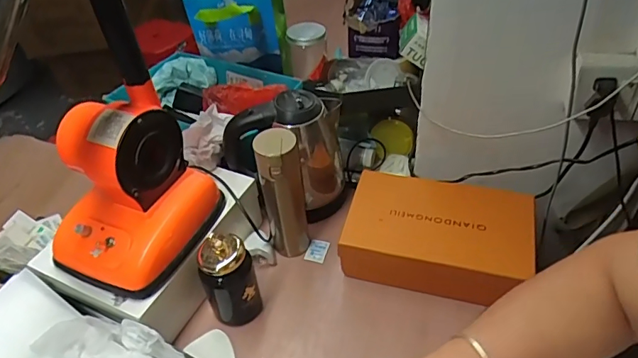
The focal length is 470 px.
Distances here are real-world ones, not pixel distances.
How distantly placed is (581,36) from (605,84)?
87mm

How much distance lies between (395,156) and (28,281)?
66.4 centimetres

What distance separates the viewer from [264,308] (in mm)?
759

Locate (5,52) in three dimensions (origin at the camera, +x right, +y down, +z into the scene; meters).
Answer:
(-0.297, -0.120, 0.449)

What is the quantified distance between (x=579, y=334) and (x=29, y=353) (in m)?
0.649

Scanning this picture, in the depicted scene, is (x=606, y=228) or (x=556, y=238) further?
(x=556, y=238)

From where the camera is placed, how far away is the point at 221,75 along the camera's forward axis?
3.523 feet

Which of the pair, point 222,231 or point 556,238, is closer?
point 222,231

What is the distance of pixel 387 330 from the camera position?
2.398 ft

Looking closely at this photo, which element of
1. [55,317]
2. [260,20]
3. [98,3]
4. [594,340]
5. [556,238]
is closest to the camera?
[594,340]

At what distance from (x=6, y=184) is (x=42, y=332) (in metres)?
0.559

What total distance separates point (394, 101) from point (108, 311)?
1.927 ft

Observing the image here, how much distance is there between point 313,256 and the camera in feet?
2.720

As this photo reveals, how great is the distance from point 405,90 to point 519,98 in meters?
0.197

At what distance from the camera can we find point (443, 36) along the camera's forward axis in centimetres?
69.3

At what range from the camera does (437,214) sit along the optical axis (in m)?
0.754

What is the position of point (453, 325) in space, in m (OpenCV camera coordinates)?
(0.209, 0.228, 0.728)

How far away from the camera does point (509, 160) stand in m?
0.743

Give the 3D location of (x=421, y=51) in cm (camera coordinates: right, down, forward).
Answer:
(23.2, -28.8, 105.6)

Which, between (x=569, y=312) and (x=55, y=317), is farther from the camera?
(x=55, y=317)

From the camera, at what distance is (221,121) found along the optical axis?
0.813 m

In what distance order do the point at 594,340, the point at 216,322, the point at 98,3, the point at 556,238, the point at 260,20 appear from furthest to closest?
the point at 260,20
the point at 556,238
the point at 216,322
the point at 98,3
the point at 594,340

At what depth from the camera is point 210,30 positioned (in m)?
1.022
